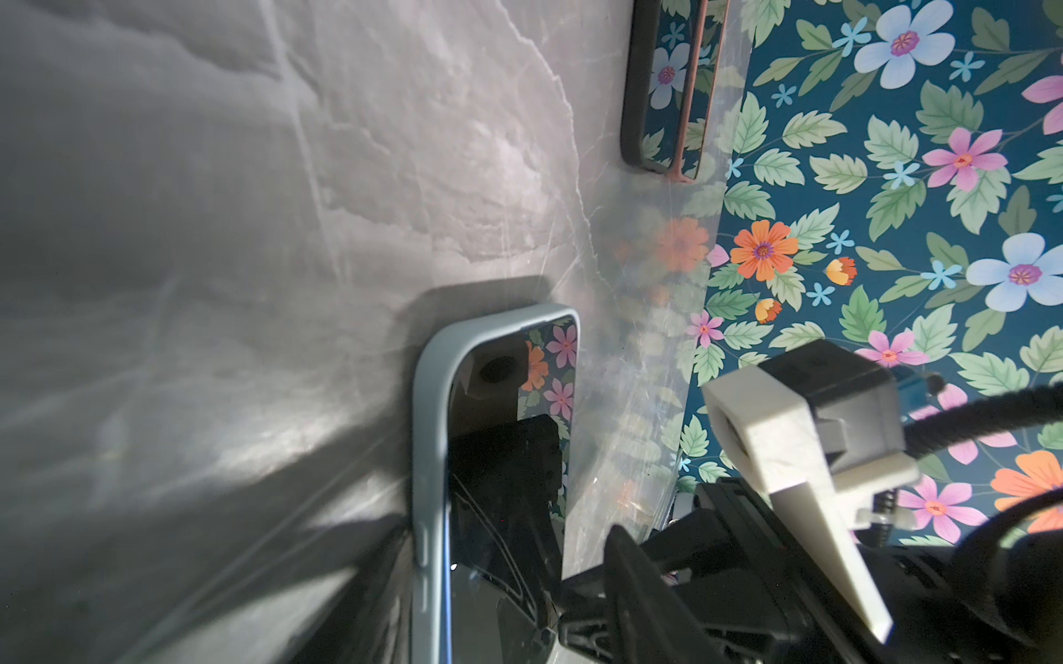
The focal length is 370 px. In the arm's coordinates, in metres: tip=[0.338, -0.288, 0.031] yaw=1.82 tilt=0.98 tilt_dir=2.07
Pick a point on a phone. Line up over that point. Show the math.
Phone: pixel (496, 365)
Spot straight below the gripper: (478, 533)
Gap right in the image ≈ 0.012 m
Gap up in the image ≈ 0.040 m
Image right, in the arm's axes = (cos(yaw), sin(yaw)) = (cos(1.82), sin(1.82)) = (-0.247, 0.969)
Image up, in the arm's axes = (-sin(yaw), cos(yaw)) = (-0.969, -0.247)
Move = gap right · image right + gap up · image up = 0.012 · (-0.247, 0.969) + 0.040 · (-0.969, -0.247) = (-0.042, 0.002) m
Goal = tip + move = (0.338, -0.288) + (-0.042, 0.002) = (0.296, -0.286) m
Distance to move = √((-0.042)² + 0.002²) = 0.042 m
Lined up before the move (within 0.02 m)? 0.042 ≥ 0.02, so no
